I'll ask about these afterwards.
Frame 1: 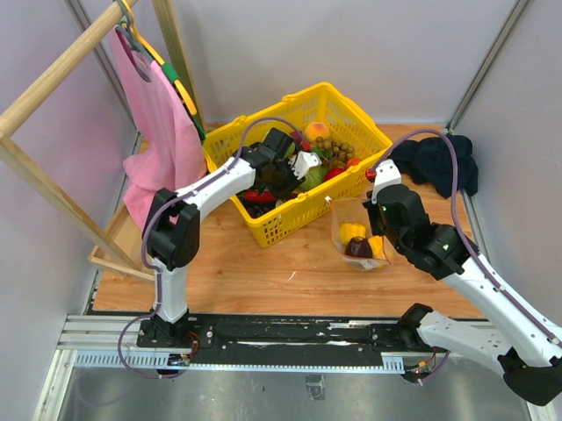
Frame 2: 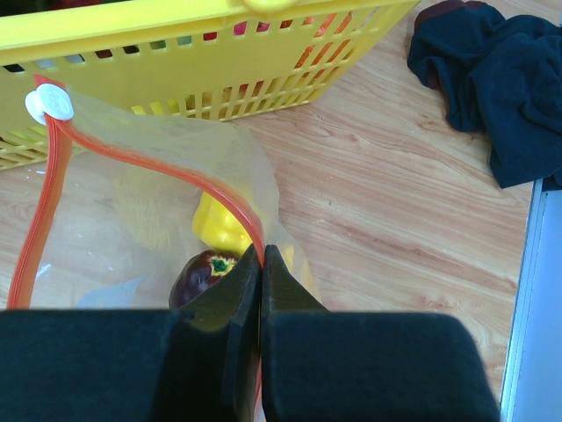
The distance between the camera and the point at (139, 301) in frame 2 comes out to 357 mm.
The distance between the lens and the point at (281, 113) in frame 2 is 414 mm.
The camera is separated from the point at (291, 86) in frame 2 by 333 mm.
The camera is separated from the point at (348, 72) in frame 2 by 438 mm.
